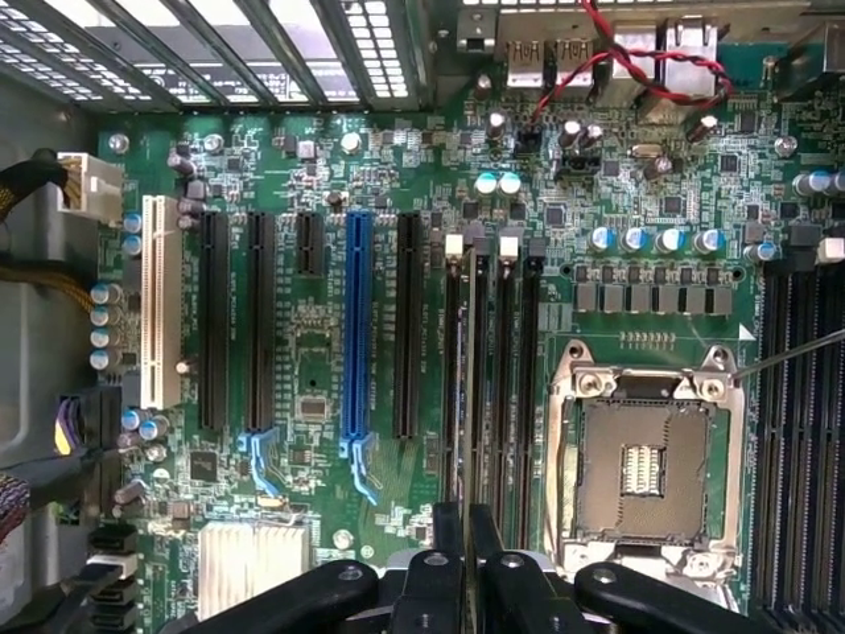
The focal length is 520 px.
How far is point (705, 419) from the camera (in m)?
0.205
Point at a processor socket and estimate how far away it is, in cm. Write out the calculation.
Location: (643, 455)
Opposite edges: (545, 458), (742, 467)
Apparent size = sqrt((742 - 545)^2 + (467 - 458)^2) = 197 px
Physical size ≈ 7.8 cm
Depth = focal length * physical size / apparent size = 520 * 7.8 / 197 = 20.6 cm
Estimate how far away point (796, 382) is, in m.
0.198
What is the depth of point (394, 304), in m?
0.215
